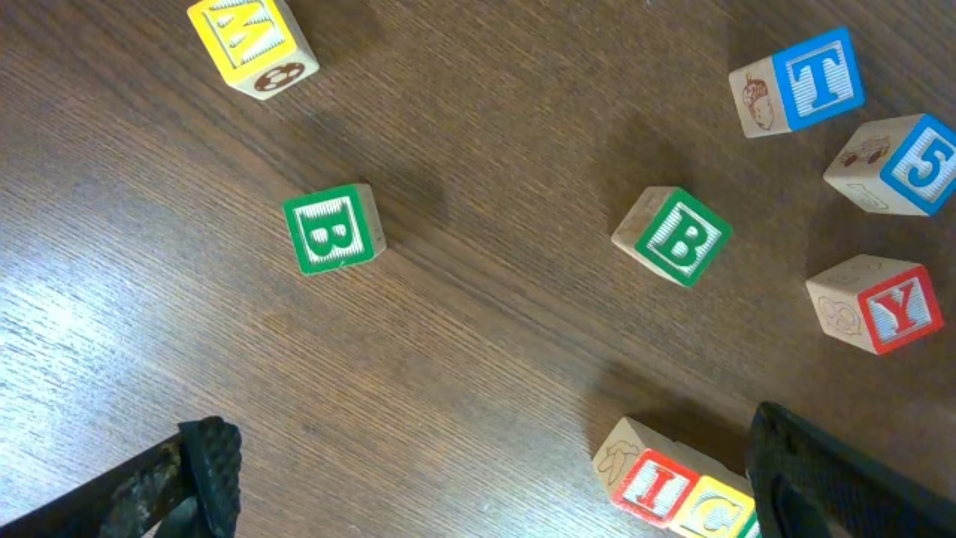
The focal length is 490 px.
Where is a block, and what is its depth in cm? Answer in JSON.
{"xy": [795, 88], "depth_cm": 18.4}
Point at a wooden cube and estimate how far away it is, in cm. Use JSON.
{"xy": [871, 293], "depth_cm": 20.0}
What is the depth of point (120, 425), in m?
0.231
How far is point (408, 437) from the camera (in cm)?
23.6
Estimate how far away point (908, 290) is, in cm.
19.8
